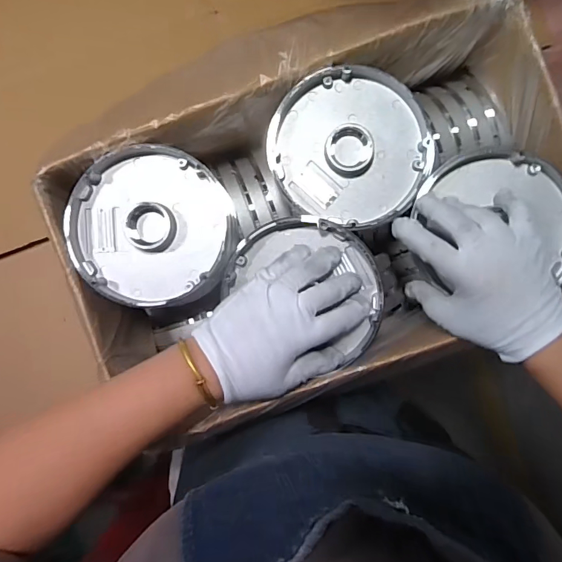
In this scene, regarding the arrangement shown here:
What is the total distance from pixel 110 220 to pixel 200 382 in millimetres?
171

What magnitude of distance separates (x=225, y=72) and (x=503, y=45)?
0.252 metres

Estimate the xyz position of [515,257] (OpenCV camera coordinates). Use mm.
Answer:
(185, -19, 334)

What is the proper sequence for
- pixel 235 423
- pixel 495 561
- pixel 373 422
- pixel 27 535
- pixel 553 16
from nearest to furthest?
pixel 495 561
pixel 27 535
pixel 235 423
pixel 373 422
pixel 553 16

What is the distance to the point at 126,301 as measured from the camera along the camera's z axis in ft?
1.236

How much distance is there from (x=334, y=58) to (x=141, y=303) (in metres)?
0.269

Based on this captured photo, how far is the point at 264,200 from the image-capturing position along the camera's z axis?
0.436m

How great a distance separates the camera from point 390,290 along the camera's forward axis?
0.465 m

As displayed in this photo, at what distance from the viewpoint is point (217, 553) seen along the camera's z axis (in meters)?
0.213

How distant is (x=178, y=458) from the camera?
0.576 meters

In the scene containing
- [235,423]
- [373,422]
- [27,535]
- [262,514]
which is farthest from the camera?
[373,422]

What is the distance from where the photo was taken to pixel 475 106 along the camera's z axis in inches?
17.06

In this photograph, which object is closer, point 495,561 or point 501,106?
point 495,561

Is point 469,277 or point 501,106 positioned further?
point 501,106

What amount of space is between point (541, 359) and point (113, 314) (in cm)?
36.7

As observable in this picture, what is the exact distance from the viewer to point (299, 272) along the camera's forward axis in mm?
357

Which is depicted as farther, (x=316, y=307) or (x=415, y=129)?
(x=415, y=129)

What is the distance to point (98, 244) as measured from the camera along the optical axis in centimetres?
38.7

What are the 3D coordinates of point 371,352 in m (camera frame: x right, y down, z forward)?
(0.082, 0.065, 0.389)

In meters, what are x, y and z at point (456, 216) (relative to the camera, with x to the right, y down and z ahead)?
(0.144, -0.053, 0.349)

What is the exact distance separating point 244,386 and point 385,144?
0.799 feet

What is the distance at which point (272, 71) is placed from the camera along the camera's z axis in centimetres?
36.2

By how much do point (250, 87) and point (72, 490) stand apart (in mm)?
327
